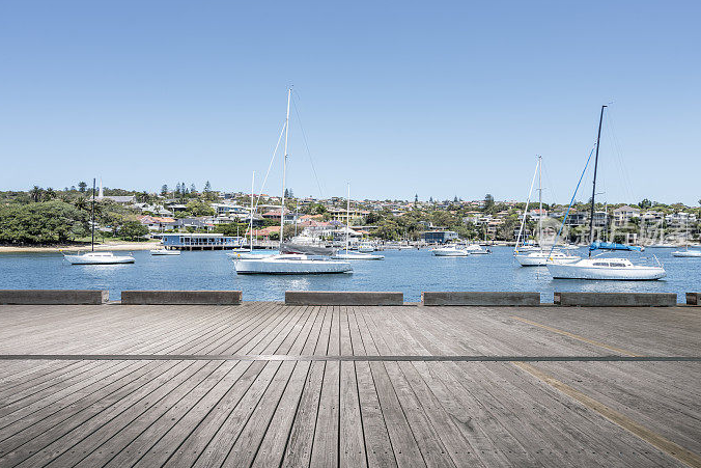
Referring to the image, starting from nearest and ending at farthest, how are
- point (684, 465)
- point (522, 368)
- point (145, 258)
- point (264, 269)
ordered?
1. point (684, 465)
2. point (522, 368)
3. point (264, 269)
4. point (145, 258)

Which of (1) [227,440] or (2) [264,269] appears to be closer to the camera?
(1) [227,440]

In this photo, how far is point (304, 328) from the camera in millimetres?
7200

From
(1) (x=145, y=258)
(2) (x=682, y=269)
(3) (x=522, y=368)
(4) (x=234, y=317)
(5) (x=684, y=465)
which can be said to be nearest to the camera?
(5) (x=684, y=465)

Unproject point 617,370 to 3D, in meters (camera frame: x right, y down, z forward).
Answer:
(2.75, 1.42, 4.77)

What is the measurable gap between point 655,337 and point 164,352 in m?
6.66

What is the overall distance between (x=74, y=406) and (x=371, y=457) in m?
2.40

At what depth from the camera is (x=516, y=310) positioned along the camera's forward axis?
30.1 feet

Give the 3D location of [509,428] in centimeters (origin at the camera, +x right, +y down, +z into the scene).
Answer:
(110, 134, 320)

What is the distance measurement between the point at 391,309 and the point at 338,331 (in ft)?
8.34

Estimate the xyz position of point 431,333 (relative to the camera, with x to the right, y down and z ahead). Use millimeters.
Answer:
(1190, 1463, 6770)

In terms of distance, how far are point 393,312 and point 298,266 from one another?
3207 cm

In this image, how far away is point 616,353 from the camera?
556 cm

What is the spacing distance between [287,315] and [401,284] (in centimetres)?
3373

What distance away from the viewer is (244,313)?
8754 mm

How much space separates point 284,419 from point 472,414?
1389 mm

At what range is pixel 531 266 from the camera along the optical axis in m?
55.7

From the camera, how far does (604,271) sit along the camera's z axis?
35.9 metres

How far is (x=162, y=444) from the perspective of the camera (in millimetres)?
2886

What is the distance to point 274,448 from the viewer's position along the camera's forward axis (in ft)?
9.35

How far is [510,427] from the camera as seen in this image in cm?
322

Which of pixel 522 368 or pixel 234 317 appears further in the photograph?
pixel 234 317

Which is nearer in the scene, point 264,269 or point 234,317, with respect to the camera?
point 234,317
